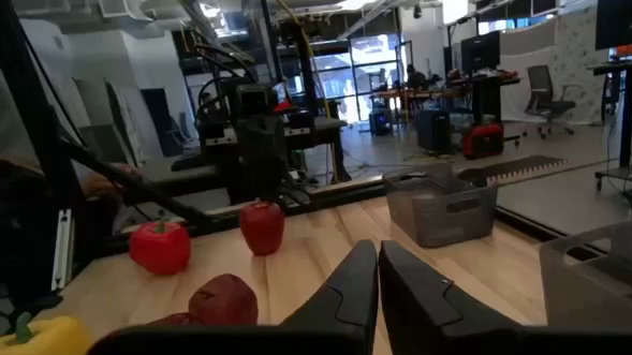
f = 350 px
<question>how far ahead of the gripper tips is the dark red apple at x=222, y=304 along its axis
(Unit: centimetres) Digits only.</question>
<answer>18.6</answer>
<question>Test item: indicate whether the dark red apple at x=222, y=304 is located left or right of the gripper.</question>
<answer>left</answer>
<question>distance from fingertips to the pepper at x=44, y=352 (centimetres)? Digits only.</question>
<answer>36.3</answer>
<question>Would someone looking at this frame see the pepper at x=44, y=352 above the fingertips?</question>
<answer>no</answer>
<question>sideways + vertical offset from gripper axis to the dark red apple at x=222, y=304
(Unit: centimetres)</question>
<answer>left by 13.2 and down by 16.4</answer>
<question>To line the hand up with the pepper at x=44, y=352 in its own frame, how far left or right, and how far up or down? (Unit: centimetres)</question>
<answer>left by 27.9 and down by 18.3</answer>
